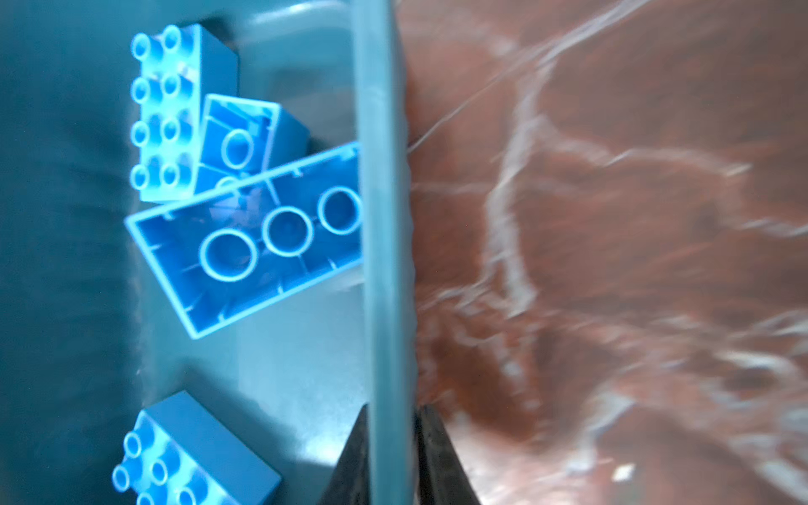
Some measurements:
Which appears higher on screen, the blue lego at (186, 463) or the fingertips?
the fingertips
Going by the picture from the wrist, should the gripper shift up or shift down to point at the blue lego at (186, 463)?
down
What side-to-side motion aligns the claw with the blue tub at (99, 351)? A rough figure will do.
0.13 m to the left
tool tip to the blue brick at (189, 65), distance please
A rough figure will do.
approximately 0.14 m
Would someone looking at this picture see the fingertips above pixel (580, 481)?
yes
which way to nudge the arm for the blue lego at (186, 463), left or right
left
